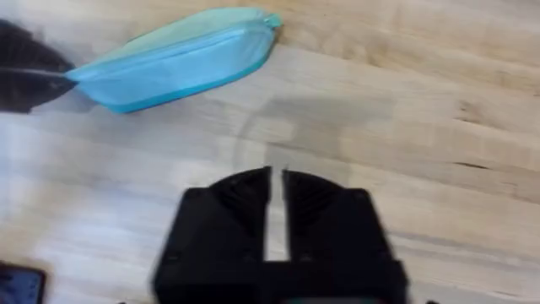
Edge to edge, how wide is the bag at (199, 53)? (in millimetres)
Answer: I'd put it at 82 mm.
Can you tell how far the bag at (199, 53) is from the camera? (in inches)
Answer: Looks like 12.9 in.
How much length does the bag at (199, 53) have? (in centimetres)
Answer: It comes to about 24.2 cm.
